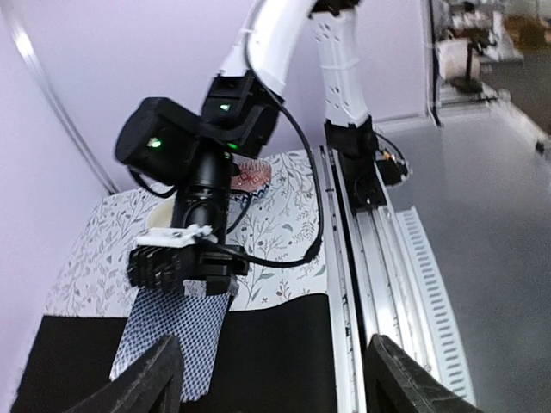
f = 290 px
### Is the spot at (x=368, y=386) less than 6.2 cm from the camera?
no

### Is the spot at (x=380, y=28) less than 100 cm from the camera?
yes

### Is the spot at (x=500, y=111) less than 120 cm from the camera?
yes

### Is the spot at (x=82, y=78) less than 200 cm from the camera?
yes

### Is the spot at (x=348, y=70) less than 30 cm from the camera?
no

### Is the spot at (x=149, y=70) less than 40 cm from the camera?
no

